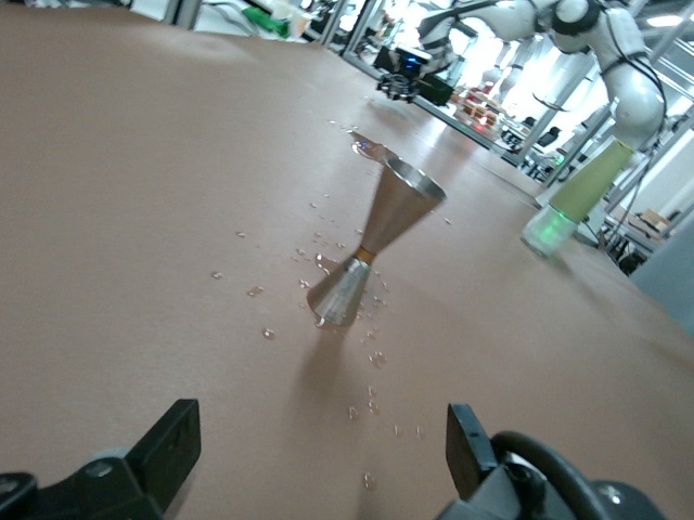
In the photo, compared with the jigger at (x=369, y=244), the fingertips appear lower.
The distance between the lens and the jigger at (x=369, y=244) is 0.28 m.
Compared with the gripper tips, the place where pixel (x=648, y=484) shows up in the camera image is lower.
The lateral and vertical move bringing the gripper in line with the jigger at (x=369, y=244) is 0.02 m right and 0.07 m up.
